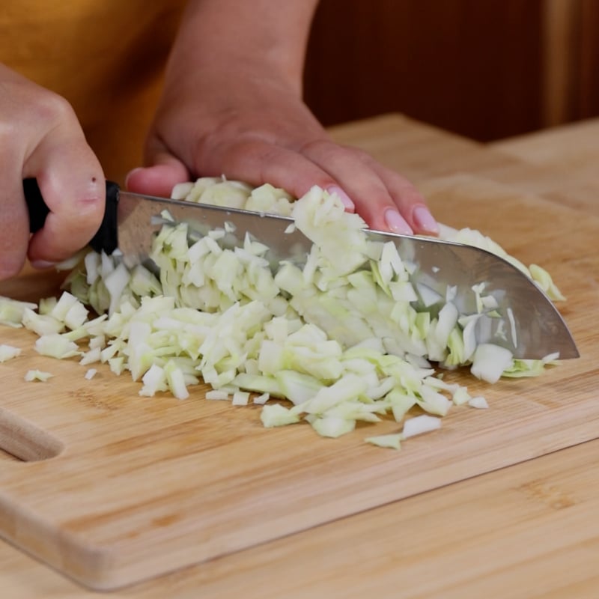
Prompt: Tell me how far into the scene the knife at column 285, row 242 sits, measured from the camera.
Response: 70.8 centimeters

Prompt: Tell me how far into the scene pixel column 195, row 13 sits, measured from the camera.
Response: 86.9 centimeters

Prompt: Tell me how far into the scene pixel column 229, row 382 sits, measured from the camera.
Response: 67.4 centimeters

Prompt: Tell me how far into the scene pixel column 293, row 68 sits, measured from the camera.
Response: 88.0 centimeters

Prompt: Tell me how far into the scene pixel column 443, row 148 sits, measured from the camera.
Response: 96.0 centimeters

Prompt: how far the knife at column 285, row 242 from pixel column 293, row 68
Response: 19.5 centimeters

